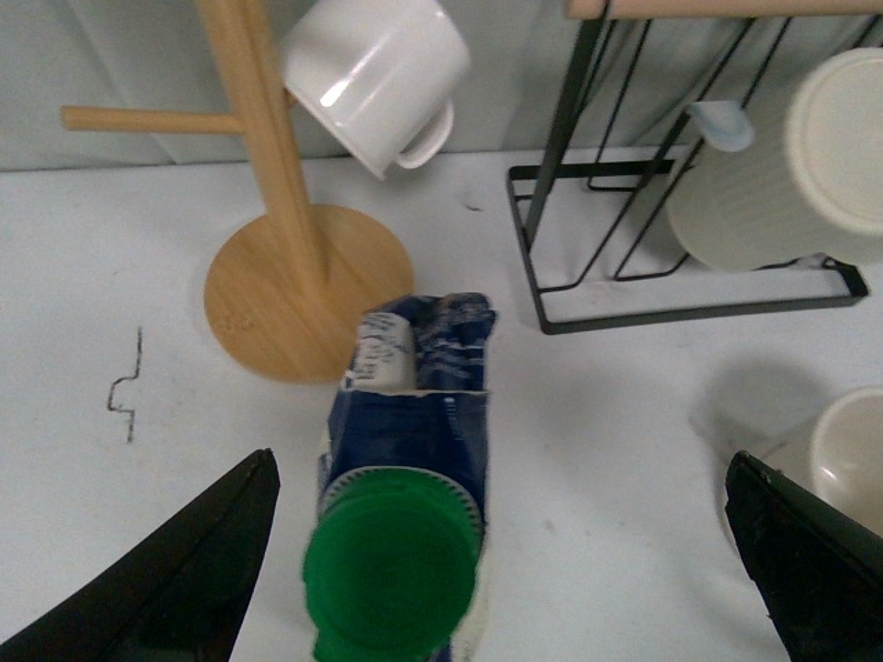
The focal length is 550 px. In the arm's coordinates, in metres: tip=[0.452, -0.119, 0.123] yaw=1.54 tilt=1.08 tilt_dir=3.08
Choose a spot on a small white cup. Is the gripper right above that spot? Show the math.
Small white cup: pixel (380, 76)
Going straight down, the gripper lands at: (489, 455)
Offset right in the picture ≈ -0.032 m
Offset up in the picture ≈ 0.167 m
Picture right, in the arm's axes = (cos(yaw), sin(yaw)) = (cos(1.54), sin(1.54)) = (0.031, 1.000)
Picture up, in the arm's axes = (-sin(yaw), cos(yaw)) = (-1.000, 0.031)
Move = offset right × picture right + offset up × picture up = -0.032 × (0.031, 1.000) + 0.167 × (-1.000, 0.031) = (-0.168, -0.027) m
Goal = tip + move = (0.452, -0.119) + (-0.168, -0.027) = (0.284, -0.146) m
Length of the move = √((-0.168)² + (-0.027)²) = 0.170 m
Lined up (within 0.02 m)? 0.170 ≥ 0.02, so no
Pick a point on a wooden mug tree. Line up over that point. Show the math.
Wooden mug tree: pixel (295, 276)
Going straight down, the gripper lands at: (489, 455)
Offset right in the picture ≈ -0.079 m
Offset up in the picture ≈ 0.155 m
Picture right, in the arm's axes = (cos(yaw), sin(yaw)) = (cos(1.54), sin(1.54)) = (0.031, 1.000)
Picture up, in the arm's axes = (-sin(yaw), cos(yaw)) = (-1.000, 0.031)
Move = offset right × picture right + offset up × picture up = -0.079 × (0.031, 1.000) + 0.155 × (-1.000, 0.031) = (-0.157, -0.074) m
Goal = tip + move = (0.452, -0.119) + (-0.157, -0.074) = (0.295, -0.193) m
Length of the move = √((-0.157)² + (-0.074)²) = 0.174 m
Lined up before the move (within 0.02 m)? 0.174 ≥ 0.02, so no
